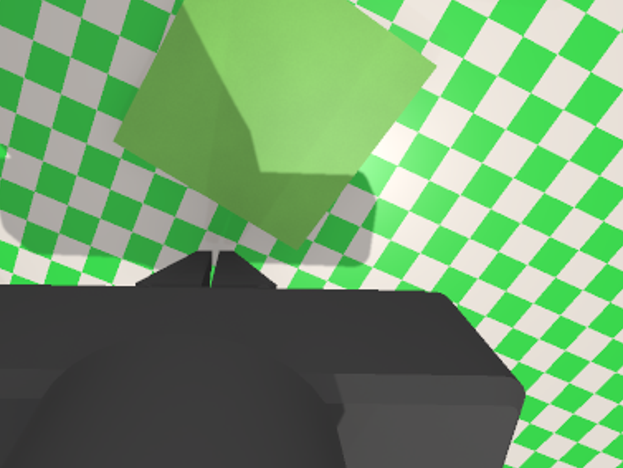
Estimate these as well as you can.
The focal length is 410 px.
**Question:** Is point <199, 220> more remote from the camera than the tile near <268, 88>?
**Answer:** Yes.

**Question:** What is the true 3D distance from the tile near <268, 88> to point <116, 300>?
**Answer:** Approx. 8.5 cm.

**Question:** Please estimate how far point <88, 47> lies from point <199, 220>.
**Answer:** Approx. 7.4 cm.

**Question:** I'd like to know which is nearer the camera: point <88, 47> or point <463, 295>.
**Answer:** Point <88, 47>.

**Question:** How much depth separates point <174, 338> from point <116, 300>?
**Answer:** Approx. 3.2 cm.

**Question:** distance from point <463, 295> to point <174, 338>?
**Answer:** Approx. 14.6 cm.

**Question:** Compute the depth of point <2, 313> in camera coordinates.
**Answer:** Approx. 8.9 cm.

